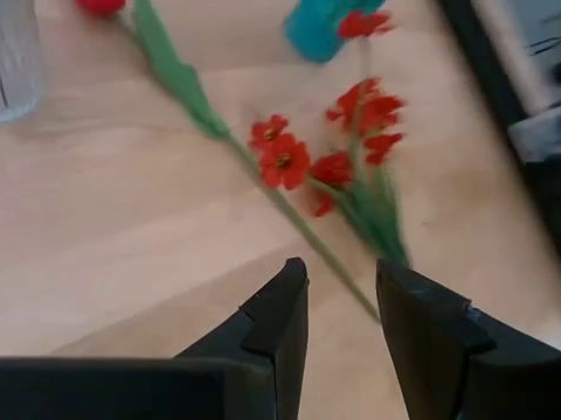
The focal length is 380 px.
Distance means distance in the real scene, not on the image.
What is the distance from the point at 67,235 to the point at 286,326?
187 mm

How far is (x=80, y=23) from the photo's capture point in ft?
0.816

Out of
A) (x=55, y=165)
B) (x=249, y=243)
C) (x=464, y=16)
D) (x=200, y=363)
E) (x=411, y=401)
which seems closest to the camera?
(x=200, y=363)

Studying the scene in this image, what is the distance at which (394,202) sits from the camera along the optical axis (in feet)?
0.992

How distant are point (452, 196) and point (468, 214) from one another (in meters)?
0.026

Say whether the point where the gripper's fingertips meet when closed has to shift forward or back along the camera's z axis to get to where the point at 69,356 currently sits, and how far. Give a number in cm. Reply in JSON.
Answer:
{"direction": "forward", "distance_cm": 8.9}

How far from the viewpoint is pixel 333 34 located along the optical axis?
30.7 centimetres

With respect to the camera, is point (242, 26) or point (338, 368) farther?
point (242, 26)

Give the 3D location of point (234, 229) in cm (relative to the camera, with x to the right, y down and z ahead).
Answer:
(-3.1, 1.3, 25.8)

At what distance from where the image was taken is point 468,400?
0.178 ft

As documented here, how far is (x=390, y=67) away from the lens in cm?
38.9

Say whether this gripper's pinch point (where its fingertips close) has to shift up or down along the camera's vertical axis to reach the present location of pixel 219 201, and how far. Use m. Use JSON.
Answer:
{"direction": "up", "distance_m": 0.026}

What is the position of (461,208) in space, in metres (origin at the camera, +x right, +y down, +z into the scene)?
(0.187, -0.002, 0.381)

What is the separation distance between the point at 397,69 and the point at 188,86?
0.240 metres

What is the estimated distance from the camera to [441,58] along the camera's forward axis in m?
0.440

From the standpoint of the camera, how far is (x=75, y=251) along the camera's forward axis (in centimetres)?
21.2

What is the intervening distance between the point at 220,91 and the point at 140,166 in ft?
0.279

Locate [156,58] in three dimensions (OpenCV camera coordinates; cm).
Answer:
(-8.0, -9.7, 24.9)

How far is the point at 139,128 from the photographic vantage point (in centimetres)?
24.7

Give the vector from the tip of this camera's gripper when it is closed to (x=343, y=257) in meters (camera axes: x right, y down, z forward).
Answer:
(0.032, 0.017, 0.184)

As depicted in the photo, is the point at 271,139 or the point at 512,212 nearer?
the point at 271,139

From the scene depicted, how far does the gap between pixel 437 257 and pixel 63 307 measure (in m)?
0.295

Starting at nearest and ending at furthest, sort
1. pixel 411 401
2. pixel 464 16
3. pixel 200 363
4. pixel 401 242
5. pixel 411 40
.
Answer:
pixel 200 363, pixel 411 401, pixel 401 242, pixel 411 40, pixel 464 16

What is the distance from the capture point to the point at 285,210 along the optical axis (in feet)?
0.919

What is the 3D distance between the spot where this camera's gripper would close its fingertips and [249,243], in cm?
15.6

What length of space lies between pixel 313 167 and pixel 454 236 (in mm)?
178

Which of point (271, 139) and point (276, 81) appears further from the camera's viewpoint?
point (276, 81)
